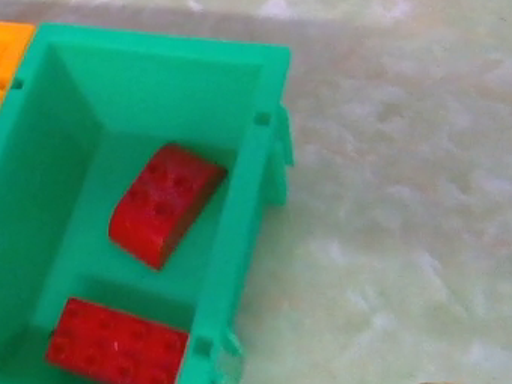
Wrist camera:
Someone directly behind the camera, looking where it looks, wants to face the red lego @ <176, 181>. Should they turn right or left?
left
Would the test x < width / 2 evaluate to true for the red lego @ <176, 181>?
yes
